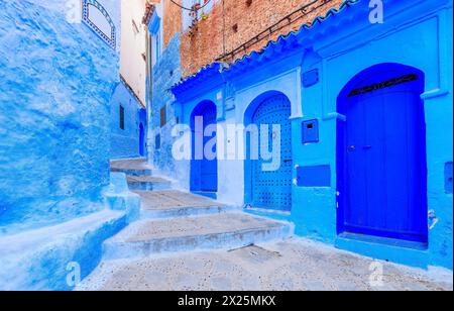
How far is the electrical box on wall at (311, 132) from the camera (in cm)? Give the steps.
Edges: (310, 119), (310, 143)
Actual size ≈ 38.8 cm
Size in the image = 143 − 119 = 24 px
Focal length ≈ 240 px
Distance from the camera = focal length × actual size / size in the image = 240 × 38.8 / 24 = 388.0 cm
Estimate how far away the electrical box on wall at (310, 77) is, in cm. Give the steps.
Edges: (310, 69), (310, 86)
Actual size ≈ 27.9 cm
Size in the image = 86 − 69 = 17 px
Distance from the camera = focal length × actual size / size in the image = 240 × 27.9 / 17 = 393.9 cm
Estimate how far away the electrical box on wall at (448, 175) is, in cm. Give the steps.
Edges: (448, 161), (448, 193)
Actual size ≈ 34.2 cm
Size in the image = 193 − 161 = 32 px
Distance from the camera = focal length × actual size / size in the image = 240 × 34.2 / 32 = 256.5 cm
